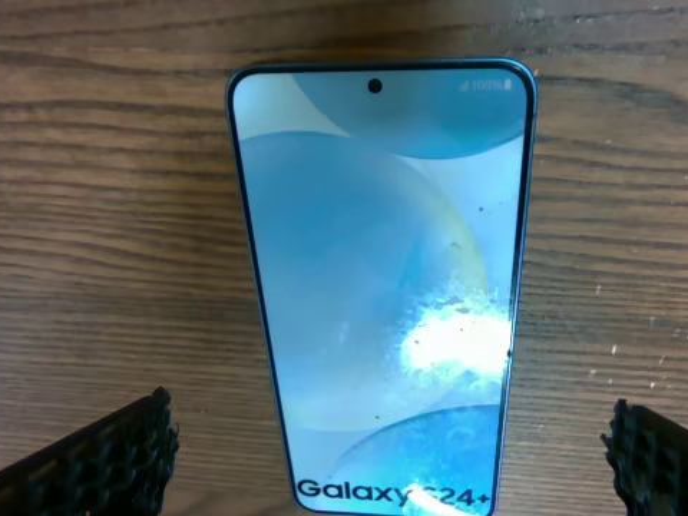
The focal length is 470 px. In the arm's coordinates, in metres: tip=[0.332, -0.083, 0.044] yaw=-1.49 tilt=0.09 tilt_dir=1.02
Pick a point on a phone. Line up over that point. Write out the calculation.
Phone: at (396, 480)
Spot straight below the gripper: (404, 317)
Error right in the image: about -0.002 m
Error up in the image: about -0.068 m
Image right, in the arm's axes = (cos(yaw), sin(yaw)) = (cos(-1.49), sin(-1.49)) = (0.081, -0.997)
Image up, in the arm's axes = (-sin(yaw), cos(yaw)) = (0.997, 0.081)
Move = error right * image right + error up * image up = -0.002 * (0.081, -0.997) + (-0.068) * (0.997, 0.081) = (-0.068, -0.004) m
Goal = tip + move = (0.332, -0.083) + (-0.068, -0.004) = (0.264, -0.087) m
Length of the move = sqrt((-0.068)^2 + (-0.004)^2) = 0.068 m
Already lined up (within 0.02 m)? 0.068 >= 0.02, so no
